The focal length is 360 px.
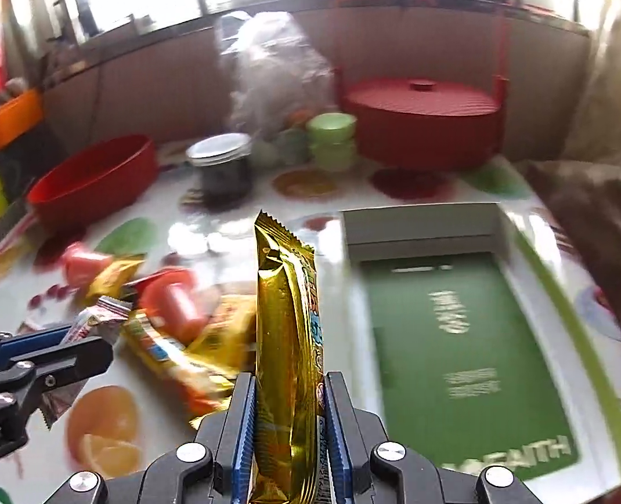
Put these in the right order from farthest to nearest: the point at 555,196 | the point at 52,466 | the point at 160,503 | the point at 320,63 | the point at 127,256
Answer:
the point at 555,196 → the point at 320,63 → the point at 127,256 → the point at 52,466 → the point at 160,503

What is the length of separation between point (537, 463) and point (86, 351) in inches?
9.44

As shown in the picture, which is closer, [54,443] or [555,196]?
[54,443]

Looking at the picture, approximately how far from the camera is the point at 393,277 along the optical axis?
27.2cm

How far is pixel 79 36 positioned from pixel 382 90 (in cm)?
61.2

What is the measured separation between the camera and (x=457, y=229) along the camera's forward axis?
0.30 m

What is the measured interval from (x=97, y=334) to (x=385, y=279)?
20.3 cm

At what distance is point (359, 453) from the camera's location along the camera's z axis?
74 millimetres

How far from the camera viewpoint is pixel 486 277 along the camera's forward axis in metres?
0.26

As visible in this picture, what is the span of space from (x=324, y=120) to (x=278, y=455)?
378 millimetres

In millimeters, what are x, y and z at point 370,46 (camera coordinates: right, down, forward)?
(103, -342, 514)

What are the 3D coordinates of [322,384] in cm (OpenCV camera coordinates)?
(0.4, 4.3, 10.9)

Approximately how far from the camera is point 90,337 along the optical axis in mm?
139

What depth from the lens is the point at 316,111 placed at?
0.44 meters

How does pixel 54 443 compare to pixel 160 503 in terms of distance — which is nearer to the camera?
pixel 160 503

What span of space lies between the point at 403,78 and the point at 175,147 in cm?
41.3

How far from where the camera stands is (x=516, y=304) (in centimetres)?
23.4

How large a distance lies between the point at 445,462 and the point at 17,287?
471 millimetres

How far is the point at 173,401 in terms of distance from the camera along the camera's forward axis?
0.676 feet

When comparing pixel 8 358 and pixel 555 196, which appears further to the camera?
pixel 555 196

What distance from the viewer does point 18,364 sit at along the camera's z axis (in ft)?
0.33

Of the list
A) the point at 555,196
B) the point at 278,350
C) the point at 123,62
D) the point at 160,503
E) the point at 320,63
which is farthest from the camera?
the point at 123,62

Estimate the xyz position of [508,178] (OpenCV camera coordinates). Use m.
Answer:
(0.246, -0.097, 0.391)
